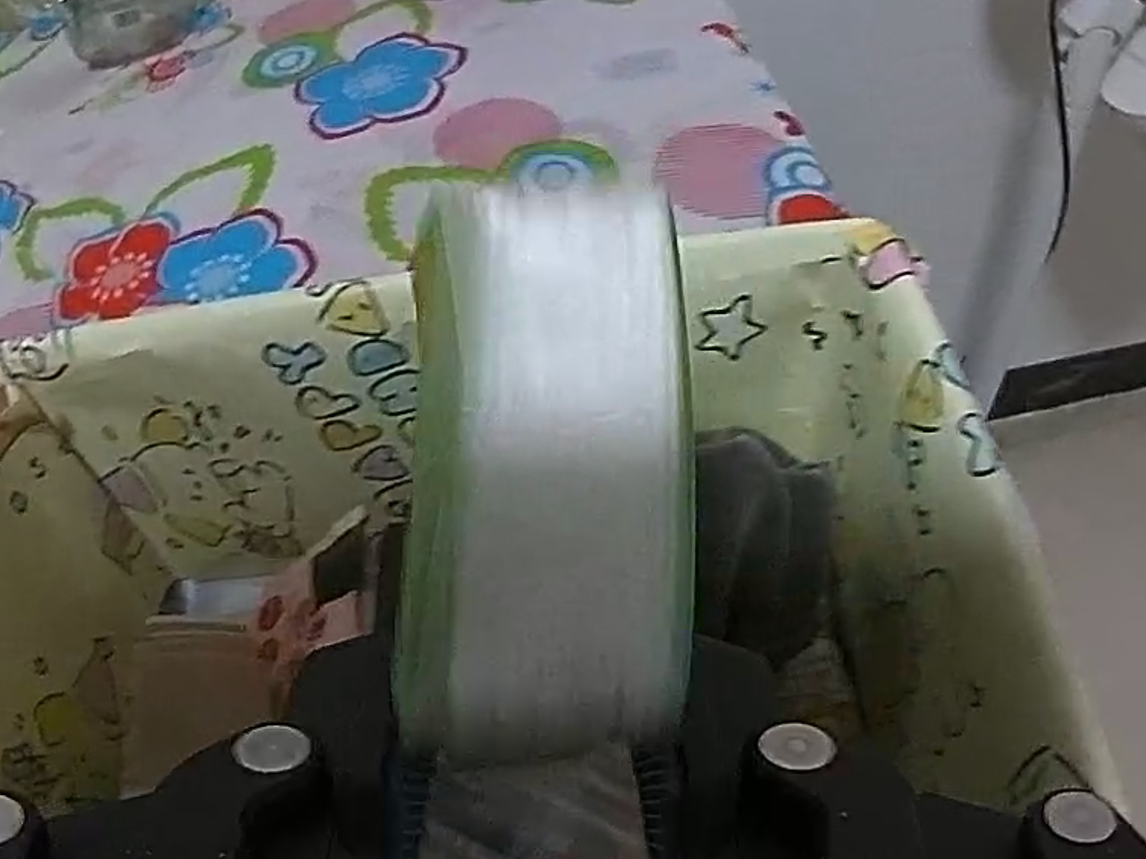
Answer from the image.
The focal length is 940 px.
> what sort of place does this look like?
it looks like an indoor room with a cloth-covered table next to an open bin.
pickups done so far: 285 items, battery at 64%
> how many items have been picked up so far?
285 items
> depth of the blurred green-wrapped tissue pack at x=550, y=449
Approximately 2.9 inches.
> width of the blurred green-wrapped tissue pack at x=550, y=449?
Approximately 0.9 inches.
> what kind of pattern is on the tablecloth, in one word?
floral
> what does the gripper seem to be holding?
it seems to be holding a blurry whitish object with green sides.
